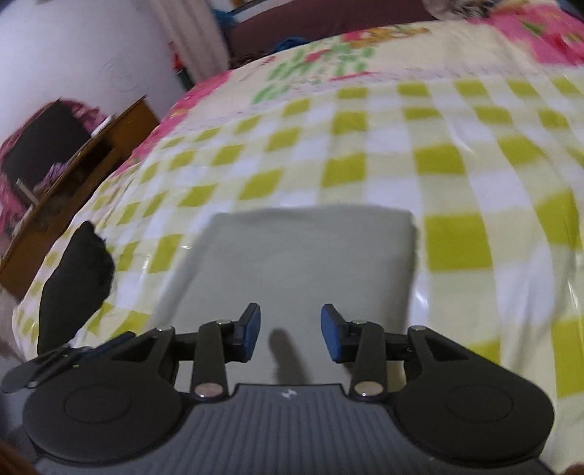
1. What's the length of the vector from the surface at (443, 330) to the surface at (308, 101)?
Approx. 18.1 inches.
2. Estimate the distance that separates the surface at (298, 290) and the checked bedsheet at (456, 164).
Approx. 8.2 inches.
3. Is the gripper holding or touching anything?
The gripper's fingers are apart with nothing clearly held between them, though they are over the grey cloth and may be touching it.
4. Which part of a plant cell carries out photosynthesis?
Photosynthesis takes place in the chloroplasts.
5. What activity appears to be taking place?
Probably folding or handling cloth
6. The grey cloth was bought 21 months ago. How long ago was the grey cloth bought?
The grey cloth was bought 21 months ago.
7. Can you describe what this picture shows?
A black two-fingered gripper is positioned over a grey piece of cloth lying on a yellow and white checked sheet, with pink floral fabric farther back.
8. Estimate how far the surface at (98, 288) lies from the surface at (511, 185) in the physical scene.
Approx. 21.6 inches.
